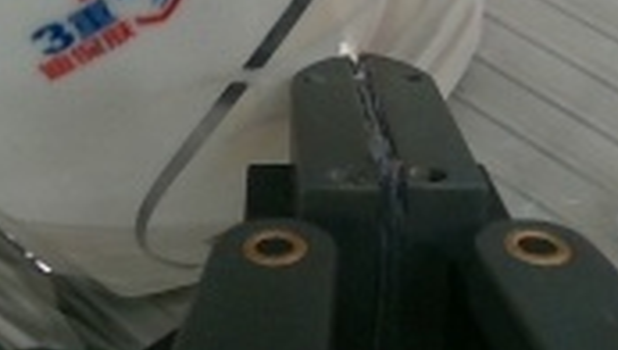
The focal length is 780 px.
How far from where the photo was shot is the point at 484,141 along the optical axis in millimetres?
161

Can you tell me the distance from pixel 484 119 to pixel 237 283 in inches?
4.17

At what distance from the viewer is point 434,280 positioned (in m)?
0.08

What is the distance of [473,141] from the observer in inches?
6.36

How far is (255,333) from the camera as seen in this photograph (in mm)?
63

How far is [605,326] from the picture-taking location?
0.06 m

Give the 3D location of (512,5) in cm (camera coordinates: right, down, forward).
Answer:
(4.5, -3.7, 16.9)

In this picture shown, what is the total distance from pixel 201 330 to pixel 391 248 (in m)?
0.03

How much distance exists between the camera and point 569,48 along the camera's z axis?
0.542ft

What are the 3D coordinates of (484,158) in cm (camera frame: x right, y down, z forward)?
(3.6, -0.4, 16.0)

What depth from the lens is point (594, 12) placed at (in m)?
0.17

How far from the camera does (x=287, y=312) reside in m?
0.07

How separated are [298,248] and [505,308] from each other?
0.02 metres

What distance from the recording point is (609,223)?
0.509 feet

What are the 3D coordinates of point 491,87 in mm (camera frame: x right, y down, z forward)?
(38, -19, 164)
